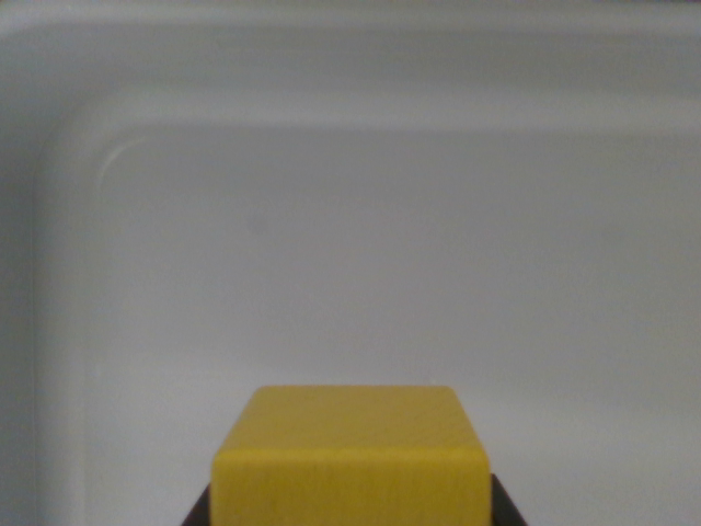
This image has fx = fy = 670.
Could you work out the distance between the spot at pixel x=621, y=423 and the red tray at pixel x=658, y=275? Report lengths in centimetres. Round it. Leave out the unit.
not in the image

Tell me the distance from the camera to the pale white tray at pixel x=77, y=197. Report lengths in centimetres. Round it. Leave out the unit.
47

